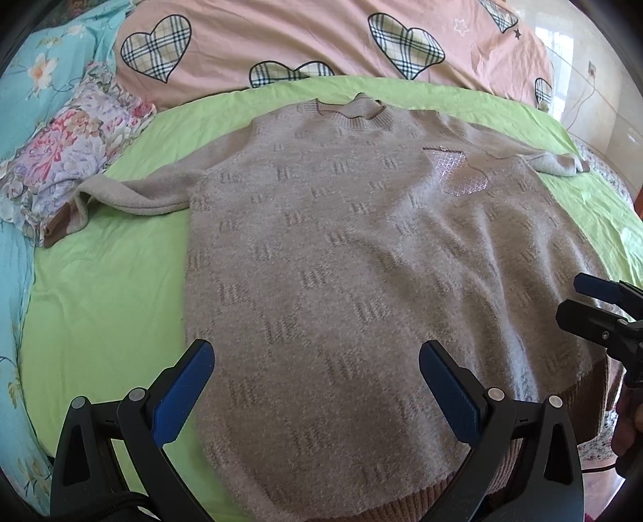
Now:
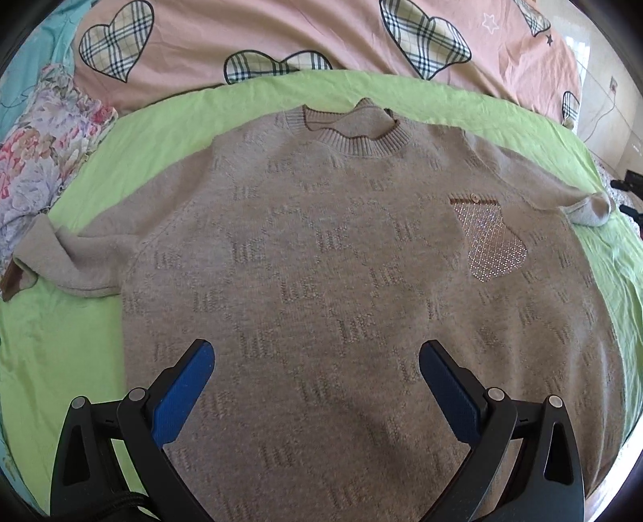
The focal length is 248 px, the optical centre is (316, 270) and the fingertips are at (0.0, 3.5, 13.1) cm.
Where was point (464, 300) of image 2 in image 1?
[439, 203]
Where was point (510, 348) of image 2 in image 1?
[479, 226]
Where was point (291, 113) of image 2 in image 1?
[308, 104]
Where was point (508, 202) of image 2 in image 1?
[472, 153]
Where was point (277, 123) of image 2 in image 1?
[298, 110]
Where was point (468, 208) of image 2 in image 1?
[437, 153]
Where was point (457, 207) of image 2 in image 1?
[428, 152]
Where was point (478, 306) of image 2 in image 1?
[450, 208]
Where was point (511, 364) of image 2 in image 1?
[482, 237]
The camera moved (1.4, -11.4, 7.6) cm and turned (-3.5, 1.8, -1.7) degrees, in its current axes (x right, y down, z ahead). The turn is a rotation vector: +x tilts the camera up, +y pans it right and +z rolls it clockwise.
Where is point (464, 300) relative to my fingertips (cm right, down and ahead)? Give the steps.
Match in image 1: (439, 203)
Lens distortion: too large to triangulate
Estimated depth ≈ 17.2 cm
Right of the camera ≈ 11.8 cm
Down from the camera ≈ 2.4 cm
From the fingertips = (right, down, depth) - fingertips = (11.8, 2.4, 17.2) - (0.0, 3.5, 13.1) = (11.8, -1.1, 4.1) cm
Between the fingers? no
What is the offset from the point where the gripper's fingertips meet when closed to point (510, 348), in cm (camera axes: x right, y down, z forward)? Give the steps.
Match in image 1: (479, 226)
Lens distortion: too large to triangulate
Estimated depth ≈ 14.4 cm
Right of the camera ≈ 15.3 cm
Down from the camera ≈ 6.2 cm
From the fingertips = (right, down, depth) - fingertips = (15.3, 6.2, 14.4) - (0.0, 3.5, 13.1) = (15.3, 2.7, 1.3) cm
Between the fingers? no
